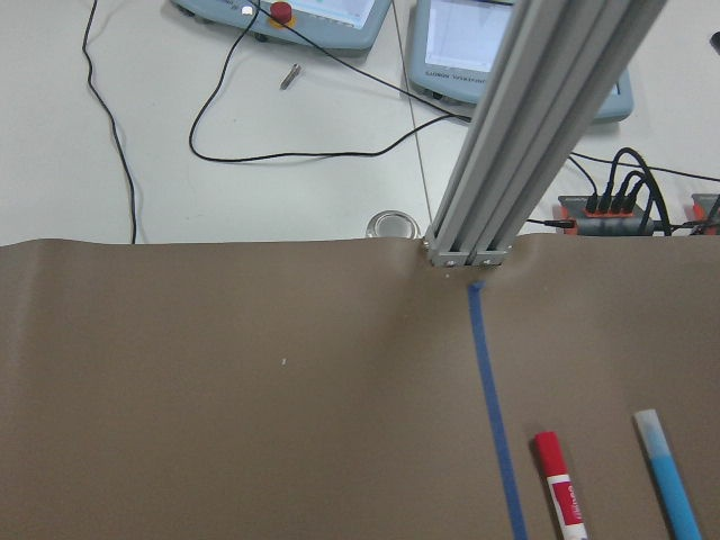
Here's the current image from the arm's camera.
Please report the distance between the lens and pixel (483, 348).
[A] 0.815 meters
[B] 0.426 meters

B

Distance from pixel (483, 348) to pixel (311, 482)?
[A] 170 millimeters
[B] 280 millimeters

A

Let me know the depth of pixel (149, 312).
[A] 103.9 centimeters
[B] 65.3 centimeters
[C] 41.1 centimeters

C

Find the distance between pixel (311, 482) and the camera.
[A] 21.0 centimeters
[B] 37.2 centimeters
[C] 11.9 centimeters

B

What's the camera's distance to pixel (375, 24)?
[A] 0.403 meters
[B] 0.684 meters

B

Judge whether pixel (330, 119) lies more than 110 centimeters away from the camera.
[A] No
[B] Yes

A

